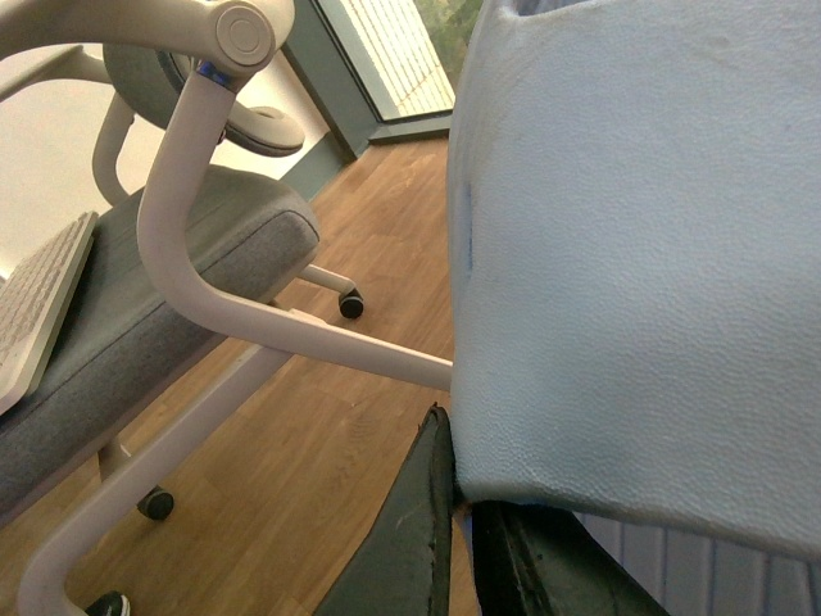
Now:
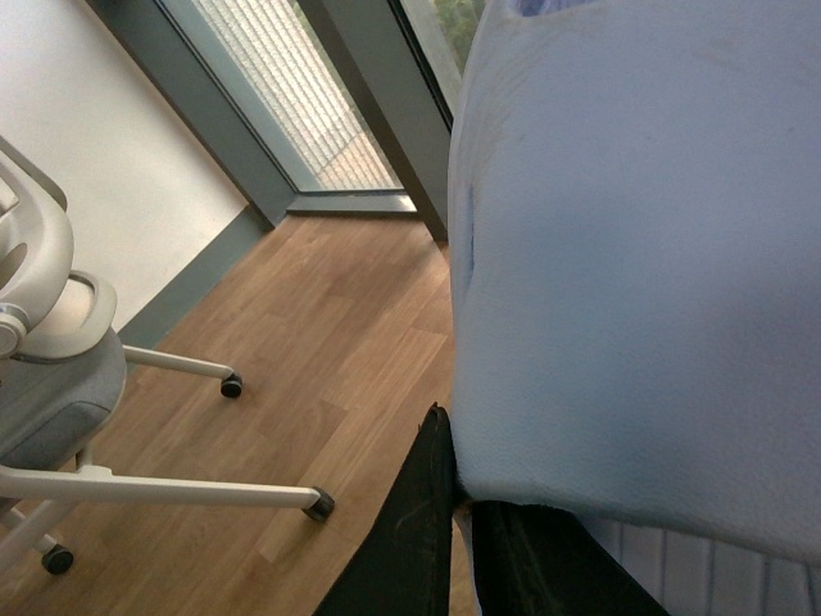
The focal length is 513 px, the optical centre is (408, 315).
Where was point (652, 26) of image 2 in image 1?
moved
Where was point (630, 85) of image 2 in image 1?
moved
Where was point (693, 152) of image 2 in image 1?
moved
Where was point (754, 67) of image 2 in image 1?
moved
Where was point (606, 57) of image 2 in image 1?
moved
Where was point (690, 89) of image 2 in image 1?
moved
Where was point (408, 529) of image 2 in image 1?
on the gripper
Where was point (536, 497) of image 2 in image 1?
on the gripper
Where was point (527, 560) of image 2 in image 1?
on the gripper
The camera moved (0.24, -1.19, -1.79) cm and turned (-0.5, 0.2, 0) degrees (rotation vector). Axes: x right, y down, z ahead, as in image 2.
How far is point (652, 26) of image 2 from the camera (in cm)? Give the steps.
Same point in image 1: it moved, so can't triangulate
Estimated depth ≈ 7.7 cm
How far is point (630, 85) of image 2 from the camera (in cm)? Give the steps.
Same point in image 1: it moved, so can't triangulate
Estimated depth ≈ 7.6 cm
